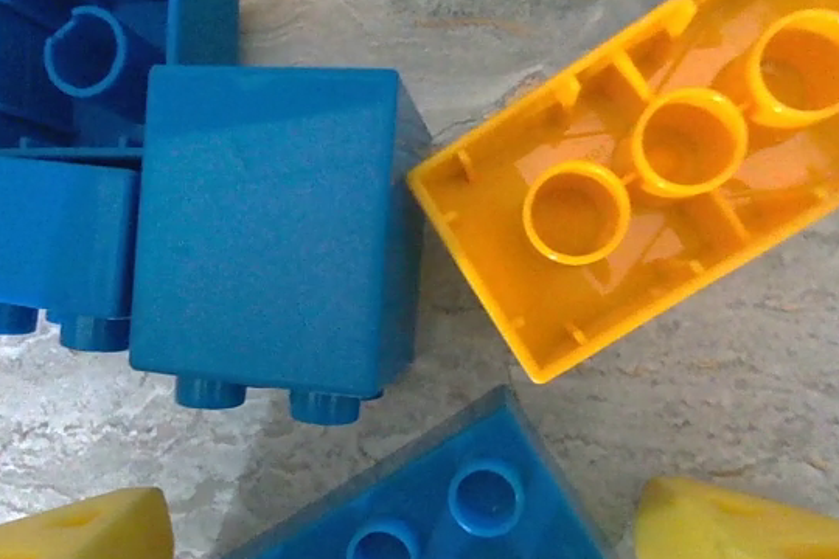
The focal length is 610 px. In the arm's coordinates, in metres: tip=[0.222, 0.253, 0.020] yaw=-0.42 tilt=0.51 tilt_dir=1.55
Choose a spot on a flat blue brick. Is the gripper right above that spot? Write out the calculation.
Flat blue brick: at (412, 548)
Going straight down, the gripper lands at: (405, 514)
Gap right in the picture ≈ 0.005 m
Gap up in the picture ≈ 0.002 m
Picture right, in the arm's axes = (cos(yaw), sin(yaw)) = (cos(-0.42), sin(-0.42)) = (0.913, -0.408)
Picture up, in the arm's axes = (-sin(yaw), cos(yaw)) = (0.408, 0.913)
Move = gap right × picture right + gap up × picture up = 0.005 × (0.913, -0.408) + 0.002 × (0.408, 0.913) = (0.005, 0.000) m
Target = tip + move = (0.222, 0.253) + (0.005, 0.000) = (0.227, 0.253) m
Length of the move = √(0.005² + 0.000²) = 0.005 m
Lined up (within 0.02 m)? 0.005 < 0.02, so yes
